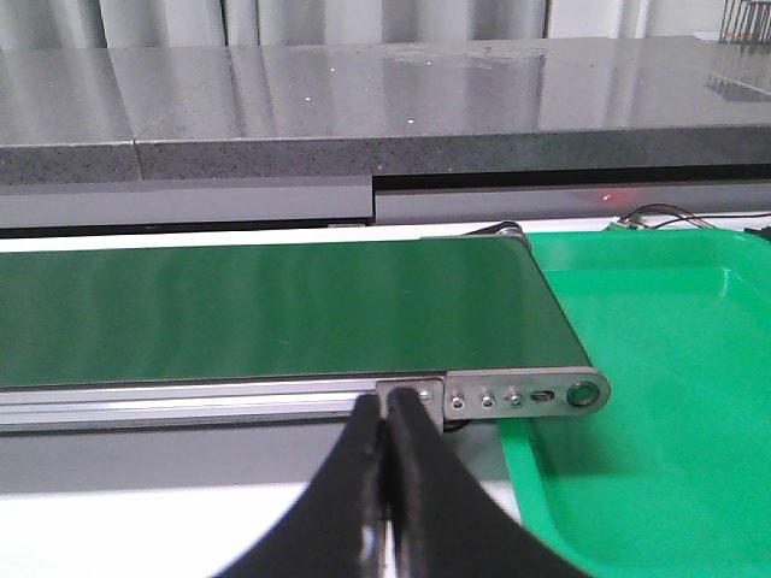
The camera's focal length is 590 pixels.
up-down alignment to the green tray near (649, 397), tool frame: Down: 0.13 m.
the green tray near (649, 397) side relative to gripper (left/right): Right.
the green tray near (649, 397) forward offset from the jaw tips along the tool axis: 0.22 m.
